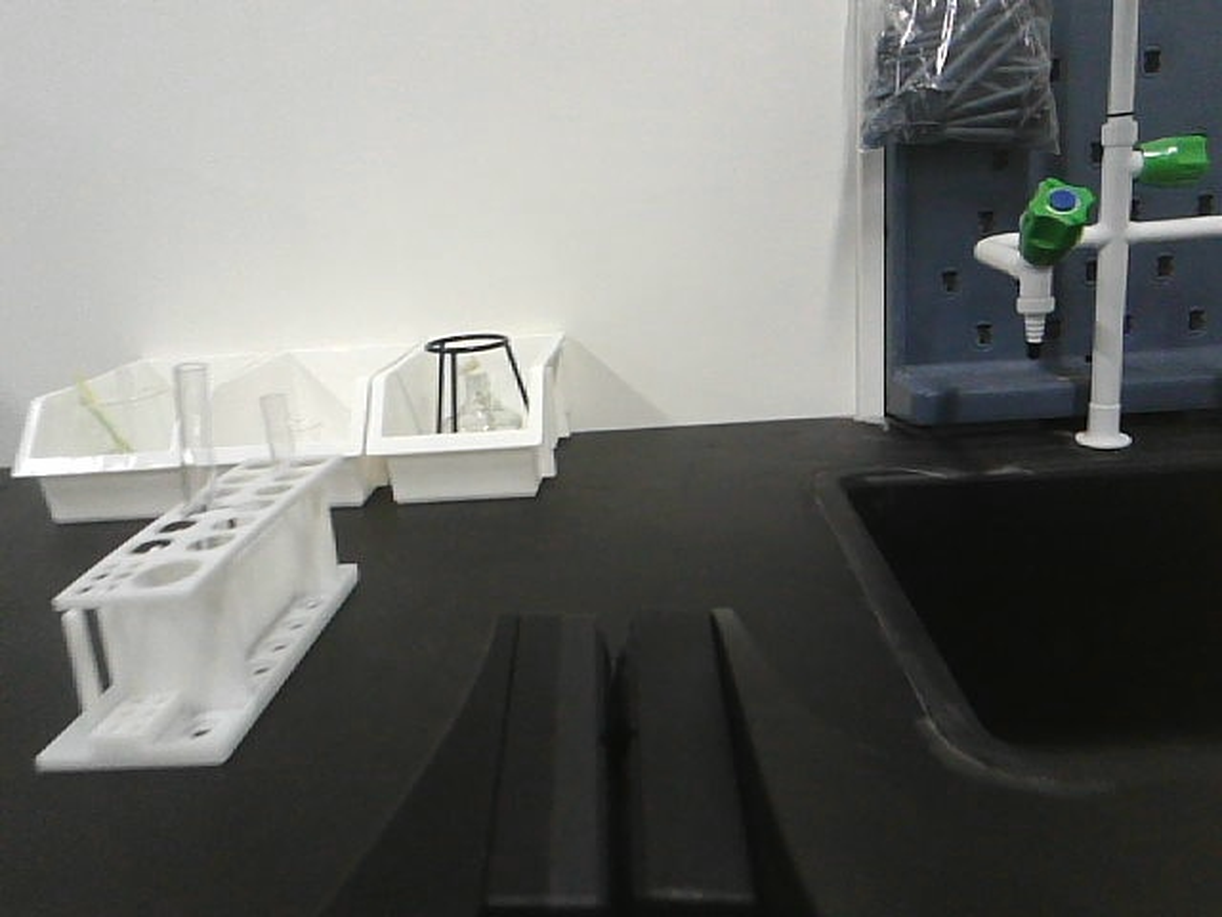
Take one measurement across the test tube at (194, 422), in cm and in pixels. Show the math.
Actual span ~ 9.1 cm
Endpoints: (190, 363), (200, 511)
Span in pixels = sqrt((200 - 190)**2 + (511 - 363)**2) = 148 px
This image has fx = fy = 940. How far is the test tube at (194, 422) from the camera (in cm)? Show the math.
Depth = focal length * actual span / span in pixels = 940 * 9.1 / 148 = 57.8 cm
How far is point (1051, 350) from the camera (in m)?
0.976
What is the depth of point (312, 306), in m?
1.037
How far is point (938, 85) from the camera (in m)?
0.852
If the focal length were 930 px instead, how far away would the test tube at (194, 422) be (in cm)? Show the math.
Depth = focal length * actual span / span in pixels = 930 * 9.1 / 148 = 57.2 cm
